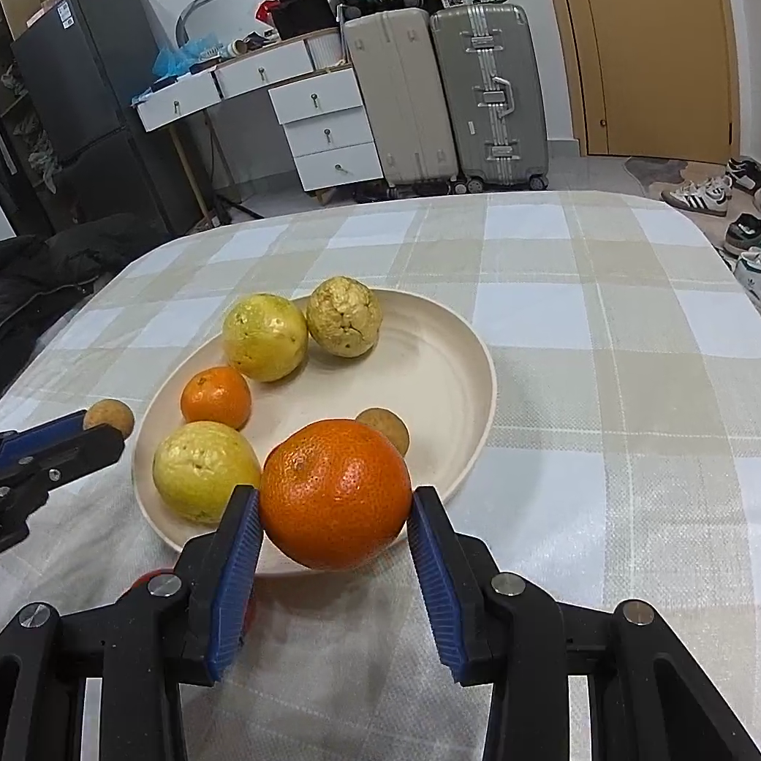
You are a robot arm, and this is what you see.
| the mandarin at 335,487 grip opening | 42 mm |
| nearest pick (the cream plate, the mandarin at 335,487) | The mandarin |
